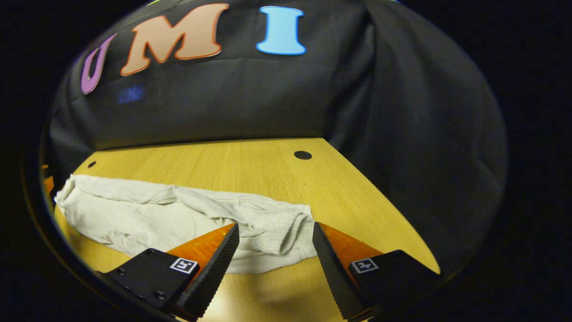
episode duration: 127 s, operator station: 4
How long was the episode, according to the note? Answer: 127 s
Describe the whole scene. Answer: A crumpled off-white piece of fabric lies across a light wooden table, with two black and orange gripper fingers in front of it. Behind the table hangs a dark cloth with large coloured letters U, M and I on it. The view is rounded, with black around the edges.
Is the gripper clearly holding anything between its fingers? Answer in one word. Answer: No
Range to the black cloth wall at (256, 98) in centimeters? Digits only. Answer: 49.0
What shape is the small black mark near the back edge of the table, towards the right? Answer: It is a round, oval-looking disc.
